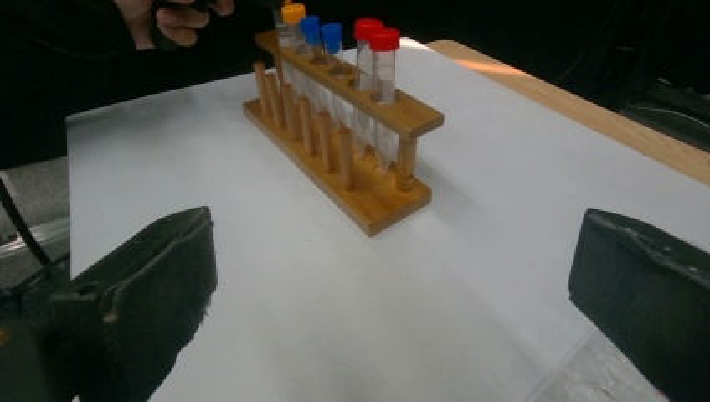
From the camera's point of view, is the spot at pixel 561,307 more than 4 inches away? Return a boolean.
True
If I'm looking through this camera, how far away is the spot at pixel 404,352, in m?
0.220 metres from the camera.
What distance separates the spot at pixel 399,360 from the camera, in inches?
Roughly 8.5 inches from the viewpoint.
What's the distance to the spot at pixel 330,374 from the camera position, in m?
Roughly 0.211 metres.
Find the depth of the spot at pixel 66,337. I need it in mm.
Looks like 54 millimetres.
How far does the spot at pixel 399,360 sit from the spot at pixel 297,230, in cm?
The distance is about 12.9 centimetres.
